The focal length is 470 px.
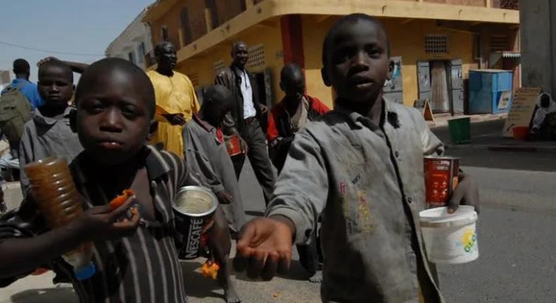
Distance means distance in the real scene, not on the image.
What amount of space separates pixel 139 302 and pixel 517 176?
6667 mm

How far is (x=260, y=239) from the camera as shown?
1021 millimetres

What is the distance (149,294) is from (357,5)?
1412 cm

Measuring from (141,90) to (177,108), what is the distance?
2.66 metres

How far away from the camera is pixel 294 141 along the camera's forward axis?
1.54 meters

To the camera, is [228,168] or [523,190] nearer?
[228,168]

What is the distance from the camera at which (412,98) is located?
16500 mm

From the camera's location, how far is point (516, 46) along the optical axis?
62.7 feet

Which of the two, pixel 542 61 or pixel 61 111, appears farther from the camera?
pixel 542 61

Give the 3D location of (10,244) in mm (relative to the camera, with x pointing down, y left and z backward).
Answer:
(247, 713, -1262)

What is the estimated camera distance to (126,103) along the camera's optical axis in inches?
58.4

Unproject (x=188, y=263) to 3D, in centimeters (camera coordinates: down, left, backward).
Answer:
(100, 79, -421)

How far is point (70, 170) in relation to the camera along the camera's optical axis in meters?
1.51

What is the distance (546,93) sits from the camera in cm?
986

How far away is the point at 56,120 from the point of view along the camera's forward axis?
10.1 feet

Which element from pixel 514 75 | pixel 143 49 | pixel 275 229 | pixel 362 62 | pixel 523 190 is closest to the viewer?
pixel 275 229

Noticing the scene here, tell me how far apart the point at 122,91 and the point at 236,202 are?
8.18 feet

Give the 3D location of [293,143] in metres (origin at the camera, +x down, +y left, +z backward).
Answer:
(-0.03, -0.05, -1.54)

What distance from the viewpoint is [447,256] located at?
1.60 m

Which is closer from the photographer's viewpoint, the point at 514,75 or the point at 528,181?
the point at 528,181

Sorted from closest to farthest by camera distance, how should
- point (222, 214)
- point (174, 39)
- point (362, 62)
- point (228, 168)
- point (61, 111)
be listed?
point (362, 62)
point (222, 214)
point (61, 111)
point (228, 168)
point (174, 39)

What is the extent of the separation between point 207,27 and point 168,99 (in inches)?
678

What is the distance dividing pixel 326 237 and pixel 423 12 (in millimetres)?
15474
